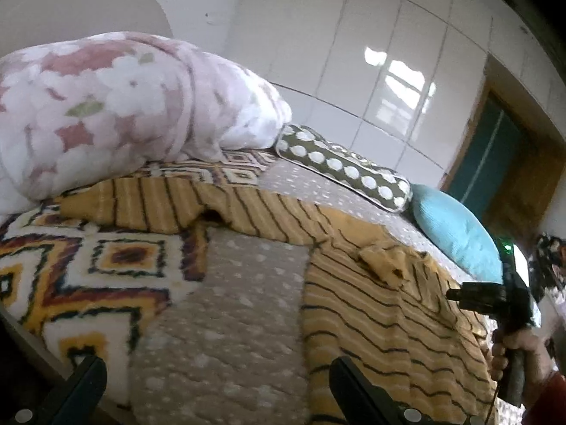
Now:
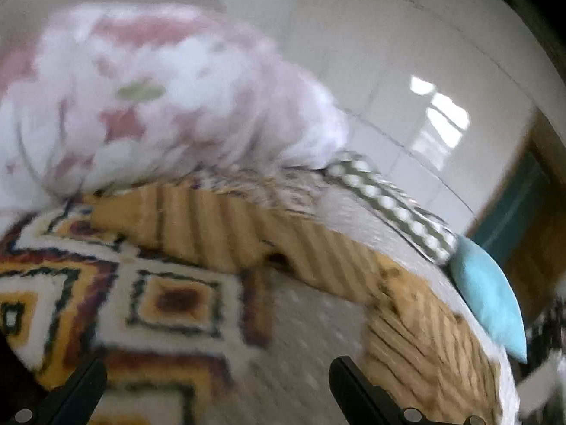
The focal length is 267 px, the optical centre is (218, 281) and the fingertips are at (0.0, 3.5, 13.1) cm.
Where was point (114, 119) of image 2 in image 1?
[68, 132]
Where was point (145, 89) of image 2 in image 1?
[89, 105]
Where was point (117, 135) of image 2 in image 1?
[72, 145]
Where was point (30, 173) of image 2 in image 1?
[11, 182]
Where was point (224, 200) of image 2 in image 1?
[169, 182]
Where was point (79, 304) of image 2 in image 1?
[53, 264]
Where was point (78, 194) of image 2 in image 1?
[49, 197]
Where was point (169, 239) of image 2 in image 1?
[123, 216]
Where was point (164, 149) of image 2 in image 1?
[112, 149]
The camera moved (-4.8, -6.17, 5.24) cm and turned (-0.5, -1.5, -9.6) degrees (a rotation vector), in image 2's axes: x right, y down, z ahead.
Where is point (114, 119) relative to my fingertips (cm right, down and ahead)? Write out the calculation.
In image 1: (68, 132)
Lens distortion: too large to triangulate
Estimated depth ≈ 21.4 cm
Right of the camera ≈ -10.3 cm
Down from the camera ≈ -16.0 cm
Offset = (right, down, depth) - fingertips = (-10.3, -16.0, 21.4) - (0.0, 3.5, 13.1) = (-10.3, -19.5, 8.3) cm
Would the fingertips close on that exact spot? no
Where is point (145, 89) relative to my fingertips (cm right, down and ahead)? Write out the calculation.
In image 1: (89, 105)
Lens distortion: too large to triangulate
Estimated depth ≈ 21.9 cm
Right of the camera ≈ -7.7 cm
Down from the camera ≈ -20.1 cm
Offset = (right, down, depth) - fingertips = (-7.7, -20.1, 21.9) - (0.0, 3.5, 13.1) = (-7.7, -23.6, 8.8) cm
Would the fingertips close on that exact spot? no
